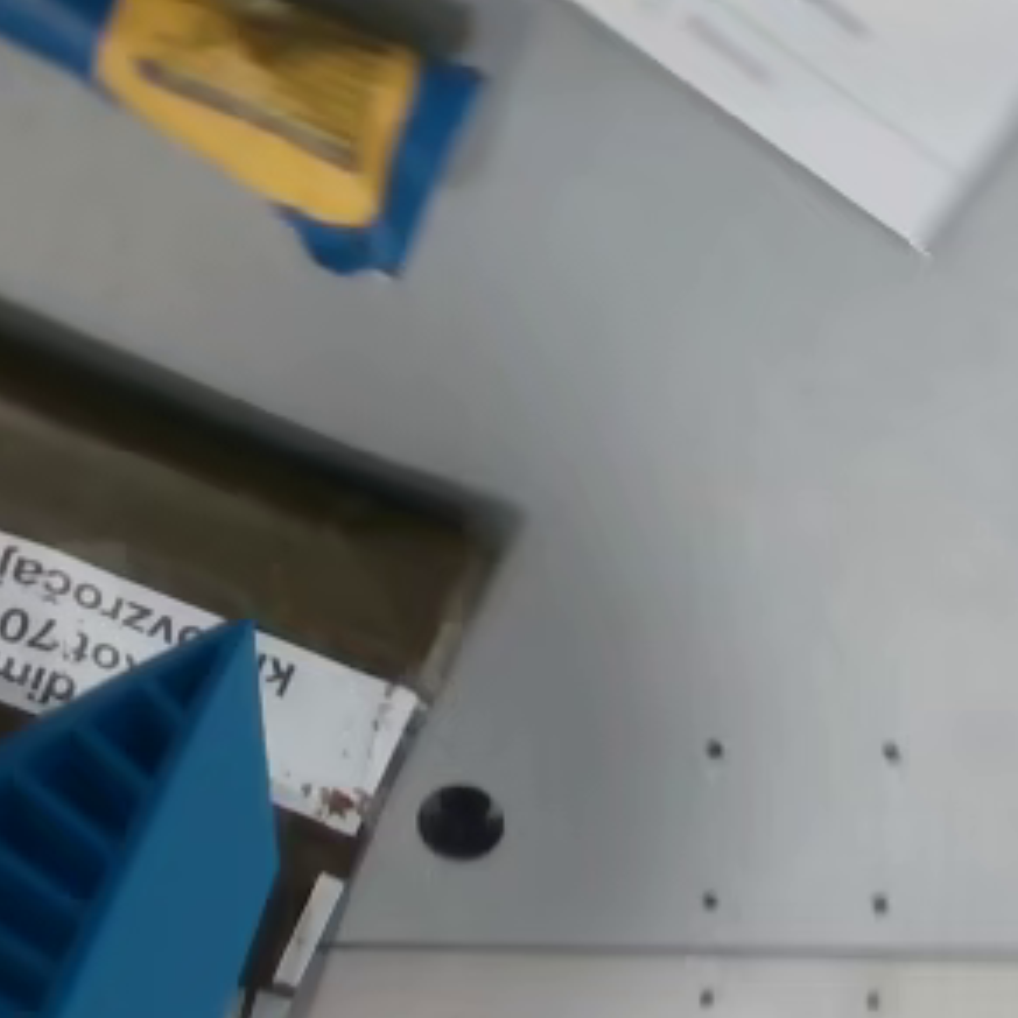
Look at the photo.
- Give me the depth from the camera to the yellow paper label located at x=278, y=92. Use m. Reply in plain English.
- Seen from the camera, the yellow paper label located at x=278, y=92 lies at a depth of 0.343 m.
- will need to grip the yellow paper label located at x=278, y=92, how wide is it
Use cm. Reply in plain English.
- A gripper closing on the yellow paper label located at x=278, y=92 needs an opening of about 2.8 cm.
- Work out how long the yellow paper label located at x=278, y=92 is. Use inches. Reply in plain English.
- The true length of the yellow paper label located at x=278, y=92, not its pixel size, is 1.9 in.
